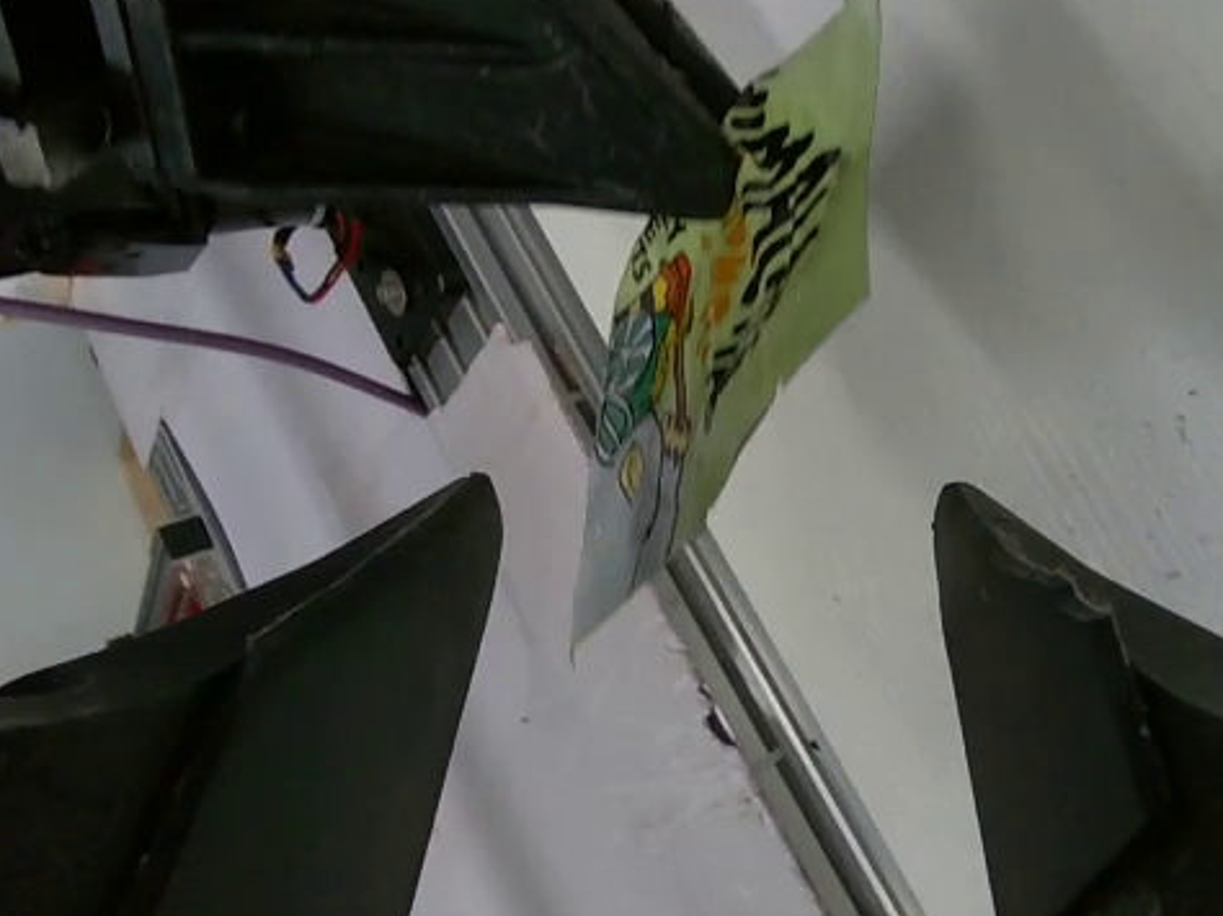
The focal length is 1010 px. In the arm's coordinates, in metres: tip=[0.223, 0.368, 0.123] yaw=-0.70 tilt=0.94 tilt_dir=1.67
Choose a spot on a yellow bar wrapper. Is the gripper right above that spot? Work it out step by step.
Yellow bar wrapper: pixel (734, 298)
Going straight down, the gripper lands at: (716, 501)
Error right in the picture ≈ -0.008 m
Error up in the picture ≈ 0.028 m
Picture right, in the arm's axes = (cos(yaw), sin(yaw)) = (cos(-0.70), sin(-0.70)) = (0.765, -0.644)
Picture up, in the arm's axes = (-sin(yaw), cos(yaw)) = (0.644, 0.765)
Move = error right · picture right + error up · picture up = -0.008 · (0.765, -0.644) + 0.028 · (0.644, 0.765) = (0.012, 0.027) m
Target = tip + move = (0.223, 0.368) + (0.012, 0.027) = (0.235, 0.395) m
Length of the move = √(0.012² + 0.027²) = 0.030 m
Lined up (within 0.02 m)? 0.030 ≥ 0.02, so no
